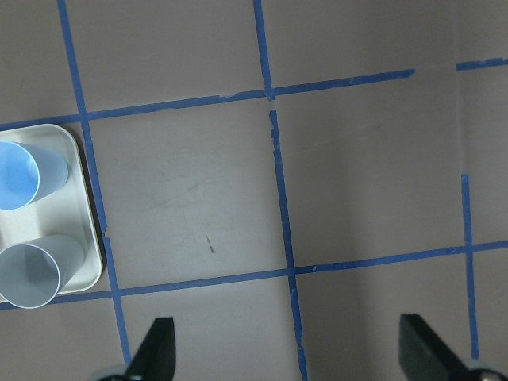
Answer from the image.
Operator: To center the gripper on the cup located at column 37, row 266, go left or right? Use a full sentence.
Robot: To bring the tool in line with the cup located at column 37, row 266, nudge it left.
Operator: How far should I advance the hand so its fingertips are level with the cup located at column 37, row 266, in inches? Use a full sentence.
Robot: The along-axis distance from the fingertips to the cup located at column 37, row 266 works out to 11.9 inches.
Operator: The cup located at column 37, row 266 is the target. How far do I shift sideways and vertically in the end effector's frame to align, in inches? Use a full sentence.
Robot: The in-plane displacement from the gripper axis to the cup located at column 37, row 266 amounts to 11.5 inches to the left and 2.7 inches down.
